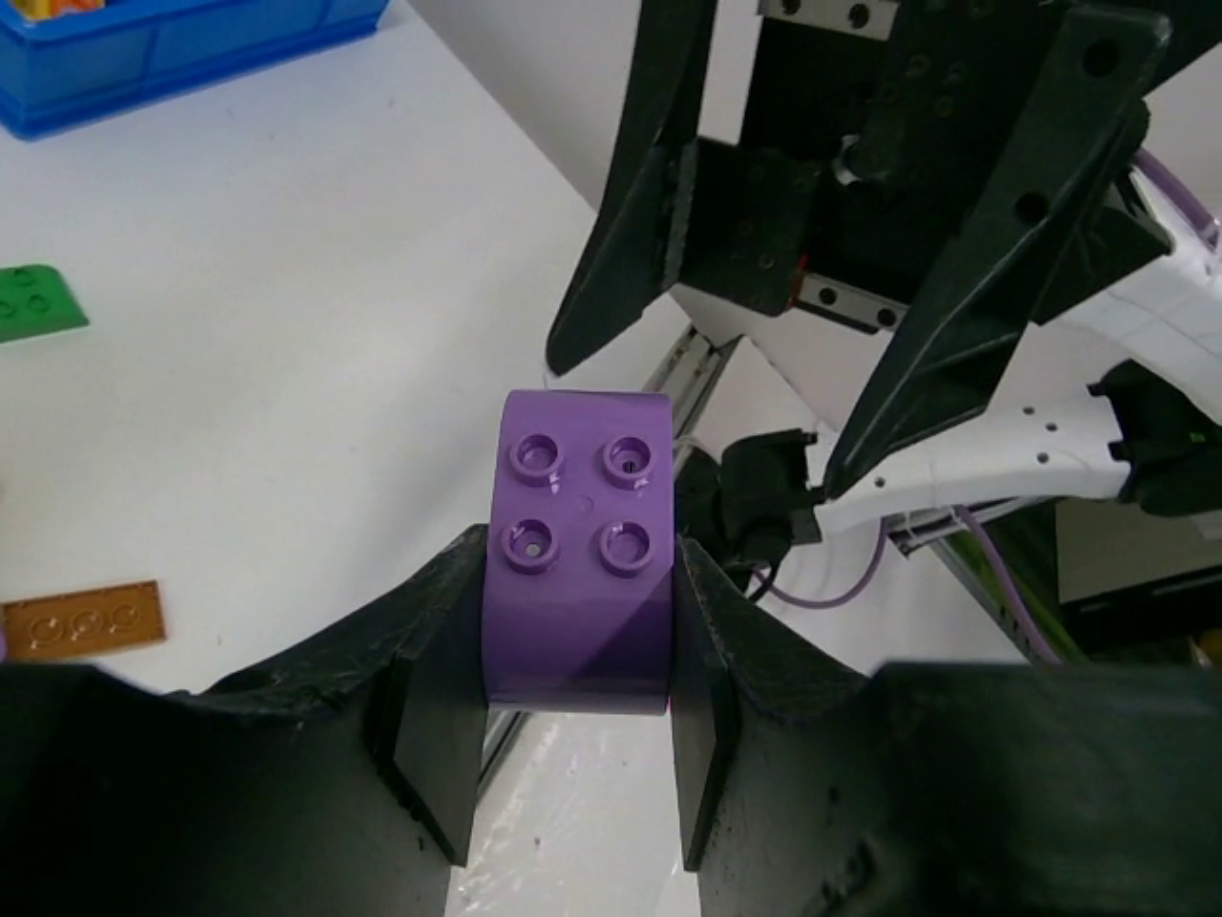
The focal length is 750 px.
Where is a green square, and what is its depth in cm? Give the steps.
Pixel: (35, 297)
Endpoints: (30, 266), (44, 333)
Apparent span = sqrt((44 - 30)**2 + (333 - 266)**2) = 68 px
Physical span ~ 3.5 cm
Depth = focal length * physical span / apparent span = 750 * 3.5 / 68 = 38.6 cm
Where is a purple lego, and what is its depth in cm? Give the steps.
Pixel: (583, 497)
Endpoints: (574, 709), (583, 394)
Apparent span = sqrt((583 - 574)**2 + (709 - 394)**2) = 315 px
Physical span ~ 5.7 cm
Depth = focal length * physical span / apparent span = 750 * 5.7 / 315 = 13.6 cm
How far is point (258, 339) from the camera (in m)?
0.481
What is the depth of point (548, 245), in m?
0.698
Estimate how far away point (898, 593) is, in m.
0.840
